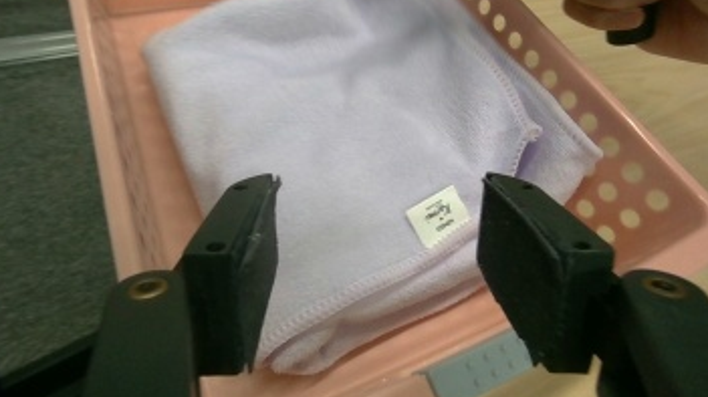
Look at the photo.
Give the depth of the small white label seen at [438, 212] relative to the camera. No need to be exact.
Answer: 8 inches.
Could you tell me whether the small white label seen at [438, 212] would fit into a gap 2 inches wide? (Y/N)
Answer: Y.
